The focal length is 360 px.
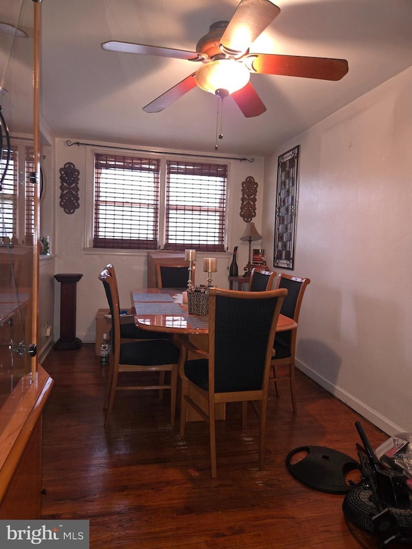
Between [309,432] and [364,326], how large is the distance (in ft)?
2.92

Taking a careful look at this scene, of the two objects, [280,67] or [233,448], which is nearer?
[280,67]

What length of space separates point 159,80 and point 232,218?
2.33 m

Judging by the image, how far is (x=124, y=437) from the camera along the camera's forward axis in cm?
229

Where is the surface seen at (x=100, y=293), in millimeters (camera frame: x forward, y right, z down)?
(4465, -1306, 232)

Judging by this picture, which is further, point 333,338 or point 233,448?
point 333,338

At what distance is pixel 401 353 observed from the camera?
237 cm

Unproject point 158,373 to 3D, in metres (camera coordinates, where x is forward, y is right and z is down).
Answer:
(3.40, -0.45, 0.94)

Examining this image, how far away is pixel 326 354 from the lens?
3242mm

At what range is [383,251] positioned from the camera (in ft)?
8.33

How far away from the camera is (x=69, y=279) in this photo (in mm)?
4055

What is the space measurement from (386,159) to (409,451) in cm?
187

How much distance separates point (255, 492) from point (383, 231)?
6.15 ft

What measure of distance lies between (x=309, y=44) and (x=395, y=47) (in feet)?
1.69

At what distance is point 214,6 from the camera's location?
5.94 feet

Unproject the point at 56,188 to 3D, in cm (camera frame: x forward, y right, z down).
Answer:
(423, -175, -101)

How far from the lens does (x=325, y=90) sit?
8.98ft

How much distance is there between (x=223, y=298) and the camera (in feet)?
5.76

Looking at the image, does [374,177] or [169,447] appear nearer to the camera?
[169,447]

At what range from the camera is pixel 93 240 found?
444 centimetres

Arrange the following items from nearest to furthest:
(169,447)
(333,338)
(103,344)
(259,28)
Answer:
(259,28)
(169,447)
(333,338)
(103,344)

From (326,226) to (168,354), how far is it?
1863mm

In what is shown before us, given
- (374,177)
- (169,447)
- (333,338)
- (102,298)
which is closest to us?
(169,447)
